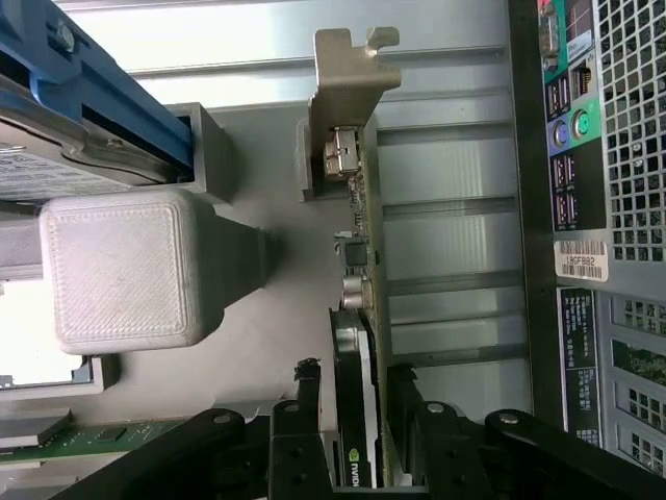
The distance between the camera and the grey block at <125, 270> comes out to seven centimetres.
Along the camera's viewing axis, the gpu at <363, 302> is fourteen centimetres out.
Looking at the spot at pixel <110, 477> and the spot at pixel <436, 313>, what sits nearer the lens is the spot at pixel <110, 477>.
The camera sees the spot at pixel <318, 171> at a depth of eighteen centimetres.
